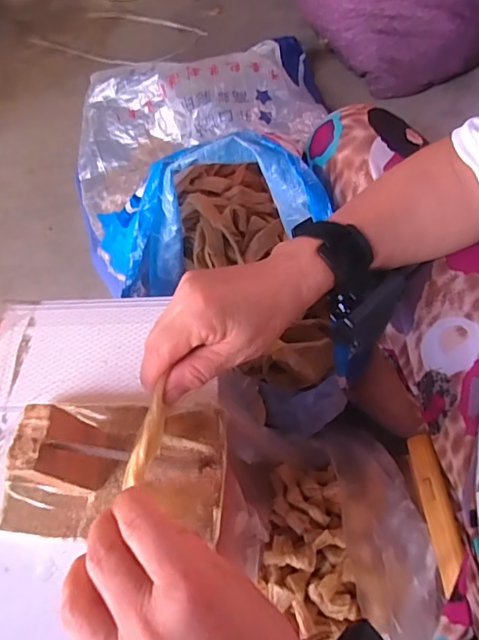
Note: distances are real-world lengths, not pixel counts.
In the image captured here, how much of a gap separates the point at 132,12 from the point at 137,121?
0.547 meters

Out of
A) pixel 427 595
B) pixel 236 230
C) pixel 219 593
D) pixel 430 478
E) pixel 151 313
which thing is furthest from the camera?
pixel 236 230

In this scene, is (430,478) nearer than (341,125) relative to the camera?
No

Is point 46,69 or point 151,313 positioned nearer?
point 151,313

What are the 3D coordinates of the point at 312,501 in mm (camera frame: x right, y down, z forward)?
(88, 213, 617)

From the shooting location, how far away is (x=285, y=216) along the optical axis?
47.8 cm

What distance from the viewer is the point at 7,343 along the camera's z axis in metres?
0.427

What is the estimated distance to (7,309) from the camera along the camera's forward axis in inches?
17.46

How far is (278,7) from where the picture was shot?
123.4cm

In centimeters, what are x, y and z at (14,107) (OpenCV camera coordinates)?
(-52.0, -49.2, 114.6)

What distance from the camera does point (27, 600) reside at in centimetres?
34.2

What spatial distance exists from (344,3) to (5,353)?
0.974 meters

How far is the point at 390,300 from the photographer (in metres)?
0.378

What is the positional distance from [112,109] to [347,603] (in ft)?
2.924

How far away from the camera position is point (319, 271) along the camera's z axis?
13.44 inches

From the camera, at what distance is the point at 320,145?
1.452 feet

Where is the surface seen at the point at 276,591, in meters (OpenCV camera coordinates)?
(0.041, 0.286, 0.564)

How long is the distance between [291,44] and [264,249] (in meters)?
0.551

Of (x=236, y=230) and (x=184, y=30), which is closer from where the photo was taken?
(x=236, y=230)

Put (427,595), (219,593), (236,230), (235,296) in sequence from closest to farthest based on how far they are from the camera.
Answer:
(219,593), (235,296), (427,595), (236,230)

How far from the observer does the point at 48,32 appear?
48.76 inches

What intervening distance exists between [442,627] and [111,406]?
327 mm

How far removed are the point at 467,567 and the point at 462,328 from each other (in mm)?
201
